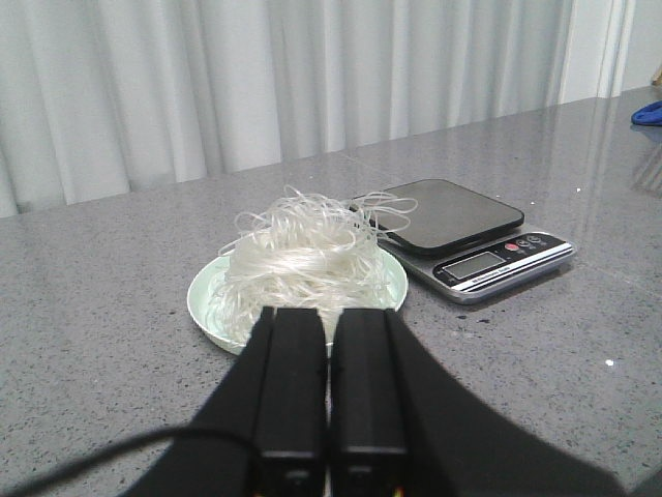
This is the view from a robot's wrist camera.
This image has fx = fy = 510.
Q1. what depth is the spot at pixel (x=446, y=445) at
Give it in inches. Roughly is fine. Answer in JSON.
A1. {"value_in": 3}

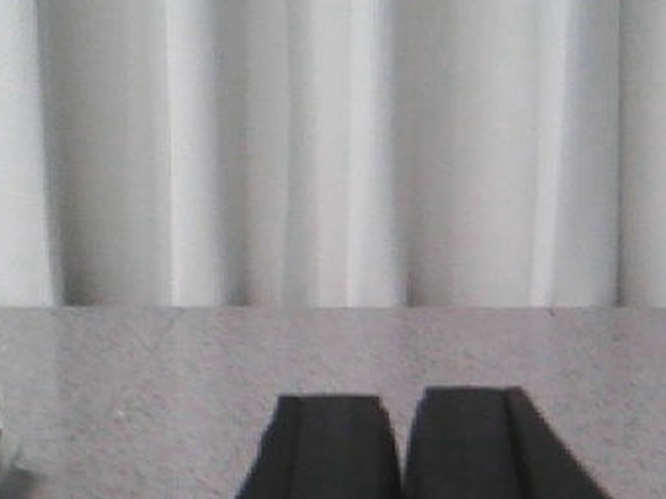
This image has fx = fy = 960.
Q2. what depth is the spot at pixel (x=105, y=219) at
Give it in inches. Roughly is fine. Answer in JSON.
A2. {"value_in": 30}

